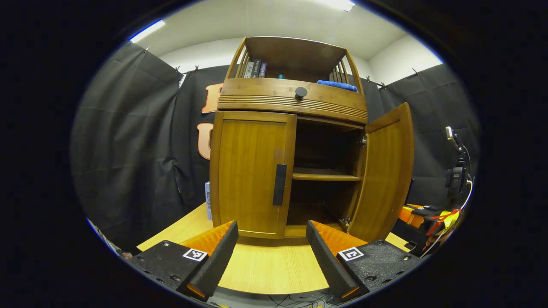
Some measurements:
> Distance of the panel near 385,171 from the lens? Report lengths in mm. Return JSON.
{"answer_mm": 310}
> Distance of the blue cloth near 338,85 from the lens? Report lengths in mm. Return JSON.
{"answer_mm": 446}
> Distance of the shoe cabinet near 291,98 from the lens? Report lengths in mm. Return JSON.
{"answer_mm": 432}
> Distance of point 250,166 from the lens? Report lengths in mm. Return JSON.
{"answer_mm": 441}
